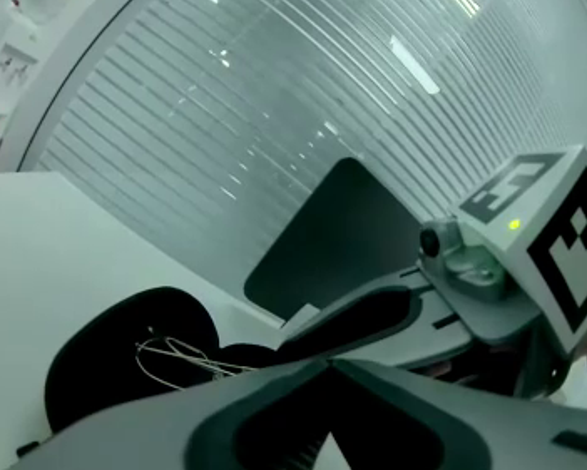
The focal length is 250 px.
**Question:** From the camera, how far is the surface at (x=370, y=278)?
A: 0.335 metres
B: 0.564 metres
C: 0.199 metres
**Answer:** A

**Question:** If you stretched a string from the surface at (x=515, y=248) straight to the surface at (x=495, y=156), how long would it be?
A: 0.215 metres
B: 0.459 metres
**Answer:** B

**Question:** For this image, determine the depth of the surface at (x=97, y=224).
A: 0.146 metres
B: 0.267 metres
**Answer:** B

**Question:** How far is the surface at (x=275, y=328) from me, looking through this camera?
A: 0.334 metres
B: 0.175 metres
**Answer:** A

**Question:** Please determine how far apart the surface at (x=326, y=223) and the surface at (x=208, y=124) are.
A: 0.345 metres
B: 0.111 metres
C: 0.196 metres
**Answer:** C

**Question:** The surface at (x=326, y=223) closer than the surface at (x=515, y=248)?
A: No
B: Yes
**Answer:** A

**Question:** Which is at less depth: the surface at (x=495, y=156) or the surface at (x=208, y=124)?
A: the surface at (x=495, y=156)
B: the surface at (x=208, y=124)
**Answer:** B

